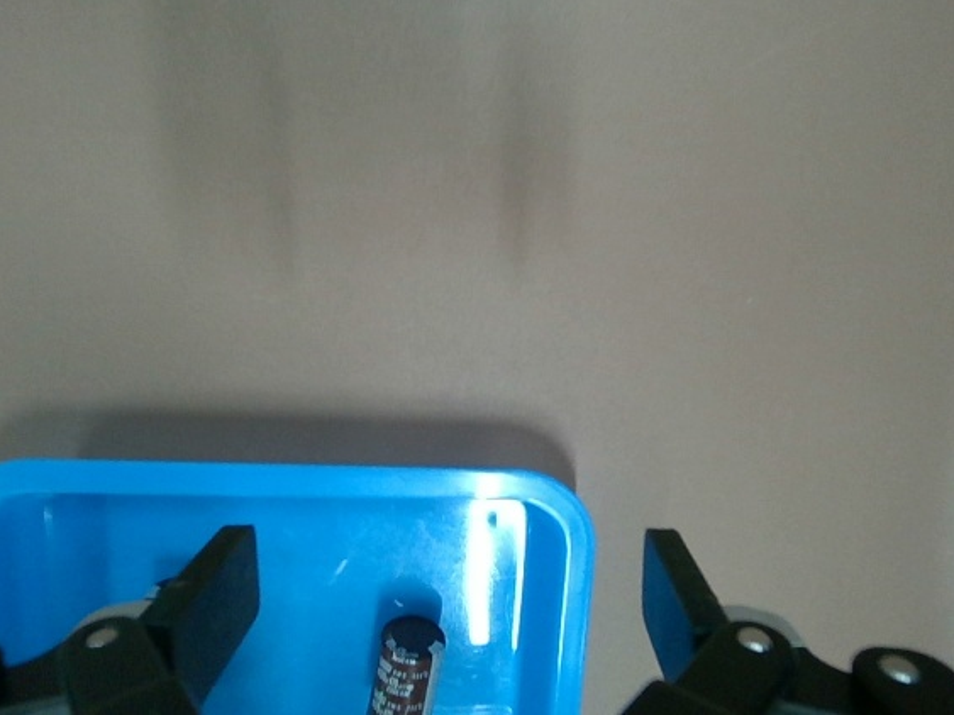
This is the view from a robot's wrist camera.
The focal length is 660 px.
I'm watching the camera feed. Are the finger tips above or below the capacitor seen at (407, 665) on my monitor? Above.
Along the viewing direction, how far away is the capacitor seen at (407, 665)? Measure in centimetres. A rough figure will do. 28 centimetres.
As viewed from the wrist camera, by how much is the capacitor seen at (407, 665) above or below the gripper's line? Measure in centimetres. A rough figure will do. Down 10 centimetres.
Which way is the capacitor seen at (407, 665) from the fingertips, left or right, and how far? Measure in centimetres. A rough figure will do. Left 3 centimetres.
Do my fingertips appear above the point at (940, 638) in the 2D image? Yes.
